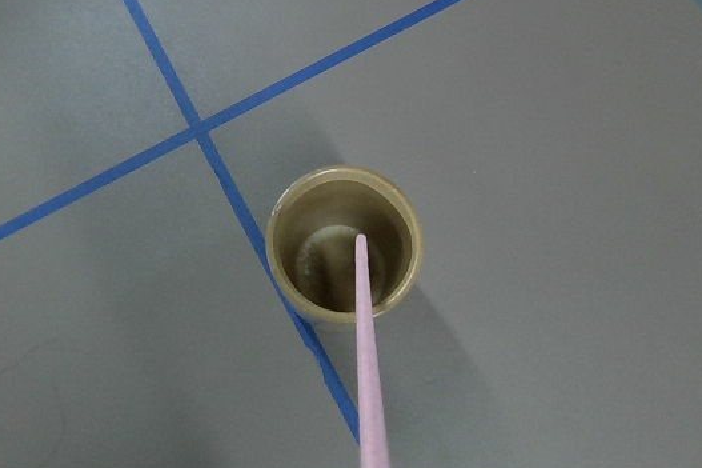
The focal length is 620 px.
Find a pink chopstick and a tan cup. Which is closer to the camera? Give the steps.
Pink chopstick: at (366, 347), depth ≈ 20.9 cm
Tan cup: at (328, 227), depth ≈ 43.0 cm
Compare the depths: 20.9 < 43.0
Closer: pink chopstick
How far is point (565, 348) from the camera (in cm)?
42.3
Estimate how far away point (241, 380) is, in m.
0.42
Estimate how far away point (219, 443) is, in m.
0.41
